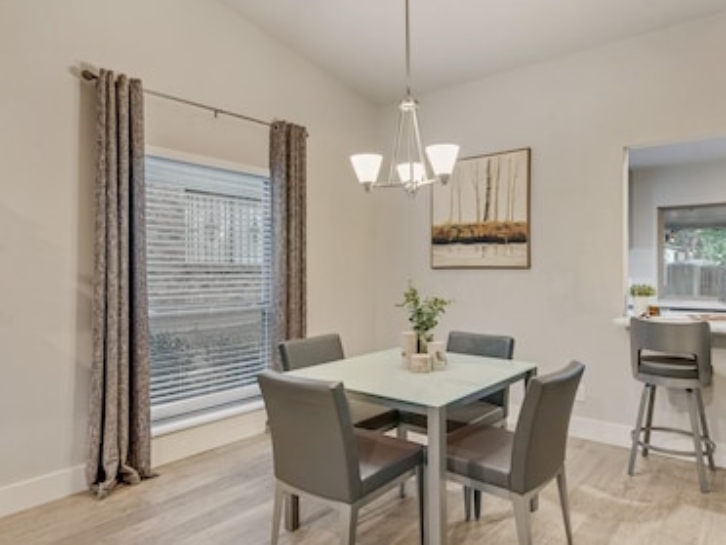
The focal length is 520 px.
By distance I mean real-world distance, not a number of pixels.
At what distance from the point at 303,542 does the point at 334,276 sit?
2473 millimetres

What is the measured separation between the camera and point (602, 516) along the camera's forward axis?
8.55 feet

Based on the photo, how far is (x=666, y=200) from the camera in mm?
5135

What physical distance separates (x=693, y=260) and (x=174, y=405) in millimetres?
5021

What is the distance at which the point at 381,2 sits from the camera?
3.57m

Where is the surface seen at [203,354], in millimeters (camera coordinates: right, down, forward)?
(-1134, 597, 3963)

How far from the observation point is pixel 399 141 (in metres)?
4.80

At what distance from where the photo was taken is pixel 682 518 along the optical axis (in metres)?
2.54

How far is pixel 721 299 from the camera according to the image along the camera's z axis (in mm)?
4872

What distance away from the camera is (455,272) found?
4547 millimetres

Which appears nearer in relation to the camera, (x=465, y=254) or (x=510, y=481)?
(x=510, y=481)

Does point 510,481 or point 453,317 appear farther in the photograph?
point 453,317

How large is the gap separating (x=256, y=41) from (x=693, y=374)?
3.86 metres

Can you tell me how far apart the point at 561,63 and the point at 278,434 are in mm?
3382

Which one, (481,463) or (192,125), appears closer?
(481,463)

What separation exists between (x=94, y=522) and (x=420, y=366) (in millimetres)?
1891

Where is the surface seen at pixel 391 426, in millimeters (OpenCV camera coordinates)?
(175, 865, 2929)

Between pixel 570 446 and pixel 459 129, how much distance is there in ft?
8.95

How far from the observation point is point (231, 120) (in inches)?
157

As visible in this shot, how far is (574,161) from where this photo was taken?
3.77 m

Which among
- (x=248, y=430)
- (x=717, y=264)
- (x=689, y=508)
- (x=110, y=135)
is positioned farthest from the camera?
(x=717, y=264)

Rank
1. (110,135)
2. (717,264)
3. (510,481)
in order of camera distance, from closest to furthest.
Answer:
(510,481)
(110,135)
(717,264)

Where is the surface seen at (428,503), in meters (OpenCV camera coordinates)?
(0.27, 0.92, 2.07)
